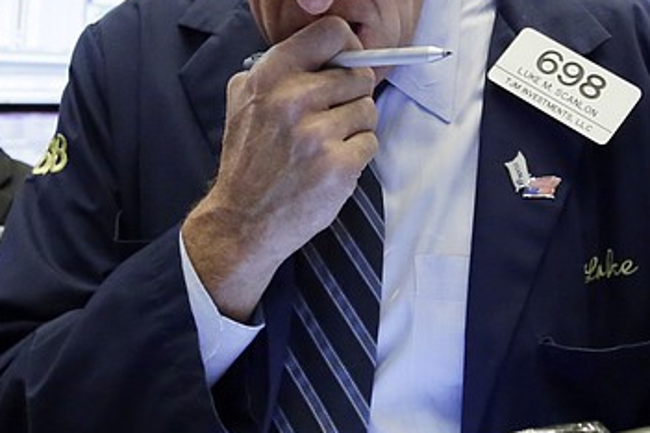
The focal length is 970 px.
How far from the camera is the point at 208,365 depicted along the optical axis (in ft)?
2.73

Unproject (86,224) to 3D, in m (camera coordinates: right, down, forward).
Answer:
(-0.23, 0.01, 0.94)

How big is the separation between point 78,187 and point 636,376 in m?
0.56

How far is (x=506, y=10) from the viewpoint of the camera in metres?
1.00

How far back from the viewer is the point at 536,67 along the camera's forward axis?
948 mm

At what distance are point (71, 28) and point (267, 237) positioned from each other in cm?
305

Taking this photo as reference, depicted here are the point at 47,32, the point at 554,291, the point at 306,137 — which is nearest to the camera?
the point at 306,137

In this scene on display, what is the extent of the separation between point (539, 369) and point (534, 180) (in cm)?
17

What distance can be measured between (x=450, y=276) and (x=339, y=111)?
0.22 meters

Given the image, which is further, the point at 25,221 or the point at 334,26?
the point at 25,221

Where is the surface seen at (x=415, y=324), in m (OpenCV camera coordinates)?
(0.08, 0.10, 0.92)

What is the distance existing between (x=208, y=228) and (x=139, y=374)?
0.13 meters

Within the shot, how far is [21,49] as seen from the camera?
3575 millimetres

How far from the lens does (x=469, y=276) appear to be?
0.91m

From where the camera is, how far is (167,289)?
31.5 inches

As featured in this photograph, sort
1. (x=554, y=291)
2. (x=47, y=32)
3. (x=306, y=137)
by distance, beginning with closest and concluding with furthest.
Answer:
(x=306, y=137) < (x=554, y=291) < (x=47, y=32)

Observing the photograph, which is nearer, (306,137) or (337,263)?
(306,137)

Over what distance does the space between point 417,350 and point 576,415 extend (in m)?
0.16

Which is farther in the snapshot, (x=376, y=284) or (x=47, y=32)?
(x=47, y=32)

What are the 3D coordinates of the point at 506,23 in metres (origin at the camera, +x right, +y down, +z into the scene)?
(0.19, -0.20, 1.00)

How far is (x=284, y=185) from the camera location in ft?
2.54

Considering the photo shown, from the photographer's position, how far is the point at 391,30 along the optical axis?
0.89 meters

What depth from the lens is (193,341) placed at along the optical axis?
800 mm
